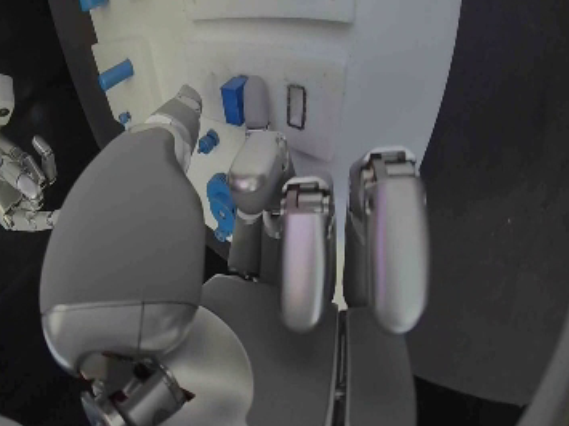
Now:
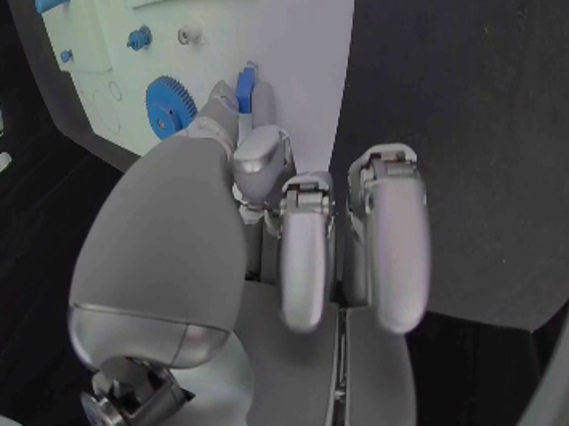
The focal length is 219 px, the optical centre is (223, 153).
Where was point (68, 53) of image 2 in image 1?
[126, 115]
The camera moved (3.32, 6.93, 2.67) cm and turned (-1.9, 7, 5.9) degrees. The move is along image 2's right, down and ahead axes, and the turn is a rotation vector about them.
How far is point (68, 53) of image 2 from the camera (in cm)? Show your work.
In image 1: (126, 115)
Lens distortion: too large to triangulate
Depth by eye: about 23.2 cm
